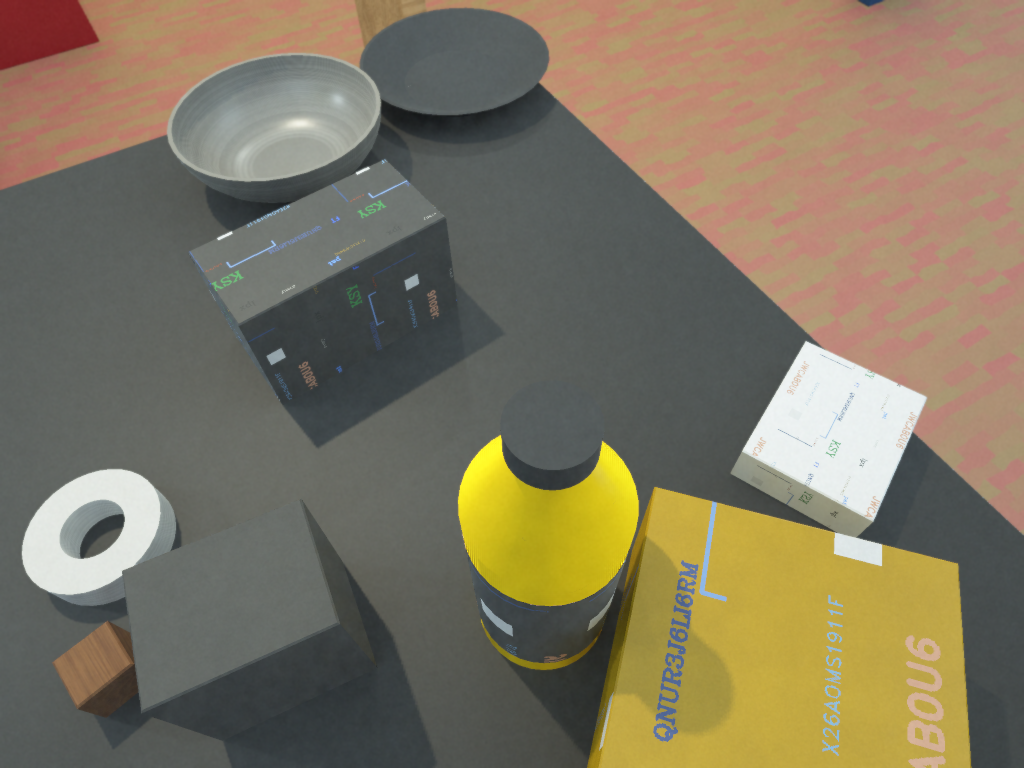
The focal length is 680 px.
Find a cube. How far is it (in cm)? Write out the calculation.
Location: (100, 670)
Endpoints: (81, 640), (126, 701)
Size in the image = √((126 − 81)² + (701 − 640)²) = 76 px
Actual size ≈ 3.5 cm
Distance from the camera = focal length × actual size ÷ size in the image = 680 × 3.5 ÷ 76 = 31.3 cm
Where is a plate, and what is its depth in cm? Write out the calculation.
Location: (455, 61)
Endpoints: (359, 62), (548, 62)
Size in the image = 548 − 359 = 189 px
Actual size ≈ 15.8 cm
Distance from the camera = focal length × actual size ÷ size in the image = 680 × 15.8 ÷ 189 = 56.8 cm
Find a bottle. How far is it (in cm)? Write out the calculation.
Location: (547, 526)
Endpoints: (464, 542), (637, 506)
Size in the image = √((637 − 464)² + (542 − 506)²) = 177 px
Actual size ≈ 6.0 cm
Distance from the camera = focal length × actual size ÷ size in the image = 680 × 6.0 ÷ 177 = 23.1 cm
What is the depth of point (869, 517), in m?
0.34
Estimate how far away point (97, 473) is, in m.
0.37
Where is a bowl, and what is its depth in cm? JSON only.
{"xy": [276, 126], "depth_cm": 55.3}
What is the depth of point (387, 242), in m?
0.38
